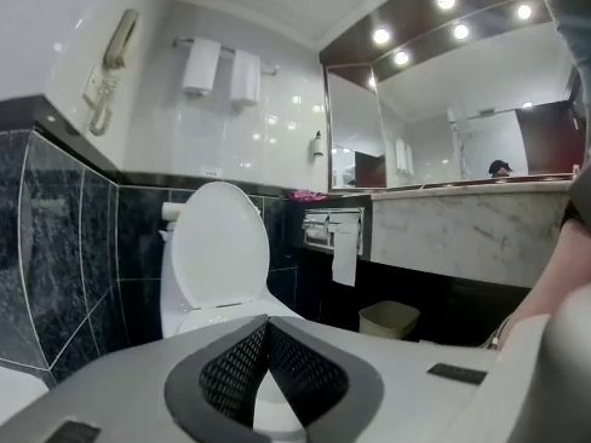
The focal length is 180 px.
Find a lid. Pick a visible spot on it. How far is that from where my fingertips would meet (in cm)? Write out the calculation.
Where the fingertips would meet: at (282, 308), depth ≈ 11.0 cm
Lid: at (221, 242), depth ≈ 64.7 cm
Forward = object depth − fingertip depth = 64.7 − 11.0 = 53.7 cm
Right of the fingertips ≈ -18.5 cm
Down from the fingertips ≈ 1.2 cm
Total distance = √(forward² + right² + down²) = √(53.7² + (-18.5)² + 1.2²) = 56.8 cm
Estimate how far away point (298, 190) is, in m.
1.08
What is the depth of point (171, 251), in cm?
54.3
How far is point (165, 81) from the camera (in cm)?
69.0
